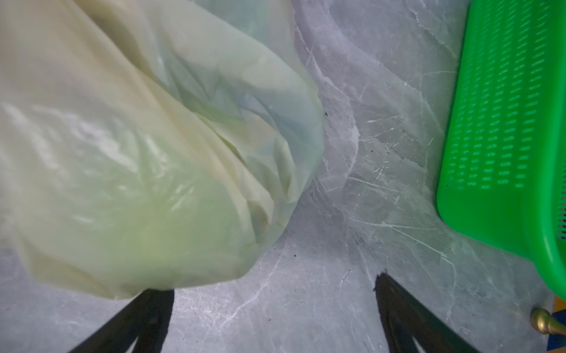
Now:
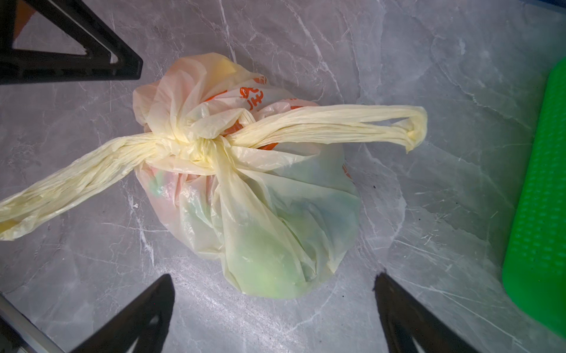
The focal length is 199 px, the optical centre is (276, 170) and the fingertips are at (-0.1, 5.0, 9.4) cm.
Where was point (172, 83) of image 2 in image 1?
out of view
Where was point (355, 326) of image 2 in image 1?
[311, 287]
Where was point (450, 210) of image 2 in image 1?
[398, 139]
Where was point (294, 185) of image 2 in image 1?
[220, 32]
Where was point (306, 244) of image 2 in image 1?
[257, 166]
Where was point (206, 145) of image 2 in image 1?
out of view
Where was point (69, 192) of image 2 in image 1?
out of view
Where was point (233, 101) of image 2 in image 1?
out of view
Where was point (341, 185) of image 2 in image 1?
[305, 74]
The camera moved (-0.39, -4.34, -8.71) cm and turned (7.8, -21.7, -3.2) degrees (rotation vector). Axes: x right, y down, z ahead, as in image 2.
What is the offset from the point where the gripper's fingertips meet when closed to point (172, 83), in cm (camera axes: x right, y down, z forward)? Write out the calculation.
Same point in image 1: out of view, so can't triangulate
Depth ≈ 18.1 cm
Right of the camera ≈ -9.5 cm
Down from the camera ≈ -7.5 cm
From the fingertips = (right, down, depth) − fingertips = (-9.5, -7.5, 18.1) − (-0.1, 5.0, 9.4) = (-9.4, -12.5, 8.7) cm
Between the fingers? no
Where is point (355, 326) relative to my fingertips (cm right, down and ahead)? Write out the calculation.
Same point in image 1: (311, 287)
Lens distortion: small
Corrected for the turn = (311, 287) rotated by (-7.8, 21.7, 3.2) degrees = (398, 355)
Shift in x = 398 − 355 = 43 px
Pixels from centre = 398 − 276 = 122 px
Depth = (focal length × move right − pixels from centre × move ahead) ÷ shift = (199 × (-0.39) − 122 × (-8.71)) ÷ 43 = (-77.61 − (-1062.62)) ÷ 43 = 985.01 ÷ 43 = 22.9 cm
Right of the camera ≈ 9.2 cm
Down from the camera ≈ 16.9 cm
From the fingertips = (right, down, depth) − fingertips = (9.2, 16.9, 22.9) − (-0.1, 5.0, 9.4) = (9.3, 11.9, 13.5) cm
Between the fingers? no
